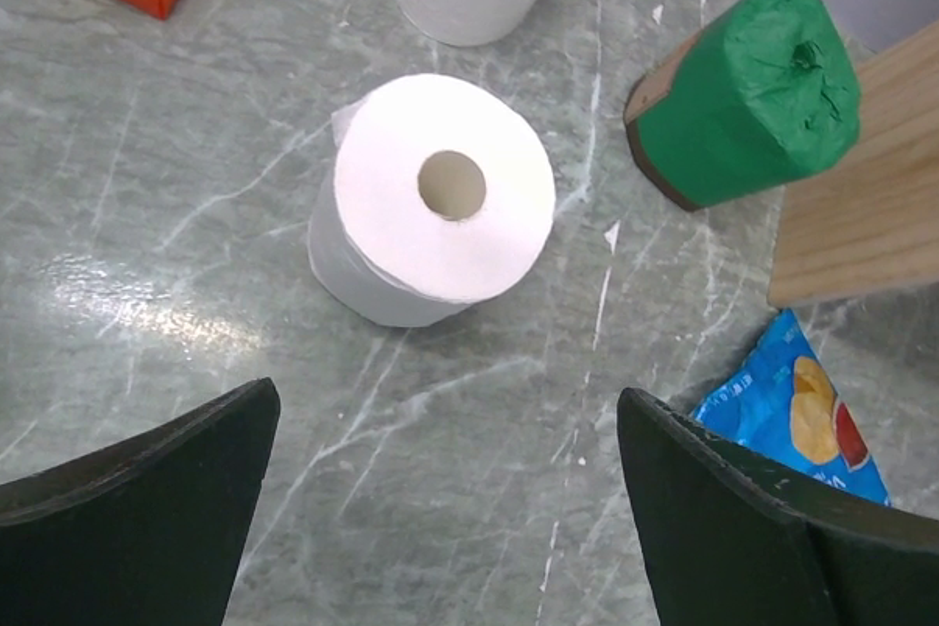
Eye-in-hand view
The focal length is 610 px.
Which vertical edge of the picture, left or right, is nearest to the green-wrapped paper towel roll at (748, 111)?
Right
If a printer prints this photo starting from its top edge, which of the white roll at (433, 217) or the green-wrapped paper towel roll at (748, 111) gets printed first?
The green-wrapped paper towel roll
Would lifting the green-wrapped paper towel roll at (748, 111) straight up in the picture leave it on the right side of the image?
Yes
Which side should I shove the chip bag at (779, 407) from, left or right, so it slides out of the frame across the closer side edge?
Left
